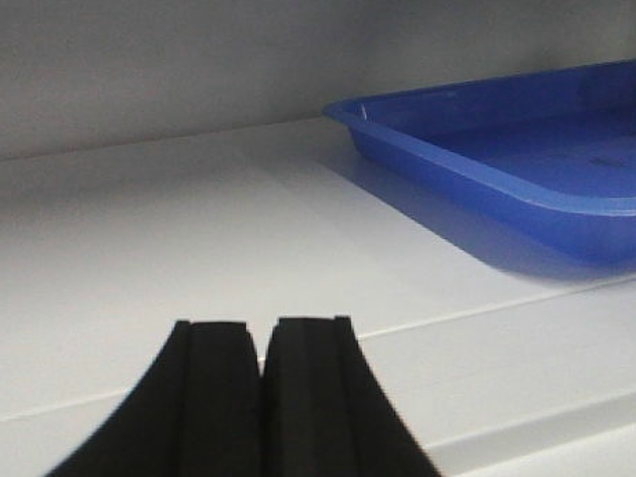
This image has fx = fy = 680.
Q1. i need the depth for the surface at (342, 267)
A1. From the look of it, the surface at (342, 267) is 28.6 cm from the camera.

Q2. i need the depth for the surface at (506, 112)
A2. From the look of it, the surface at (506, 112) is 50.0 cm from the camera.

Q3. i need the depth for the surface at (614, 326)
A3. From the look of it, the surface at (614, 326) is 23.3 cm from the camera.

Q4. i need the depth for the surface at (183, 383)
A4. From the look of it, the surface at (183, 383) is 9.4 cm from the camera.

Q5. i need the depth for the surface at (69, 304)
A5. From the look of it, the surface at (69, 304) is 26.7 cm from the camera.

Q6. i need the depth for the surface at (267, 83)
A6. From the look of it, the surface at (267, 83) is 56.2 cm from the camera.

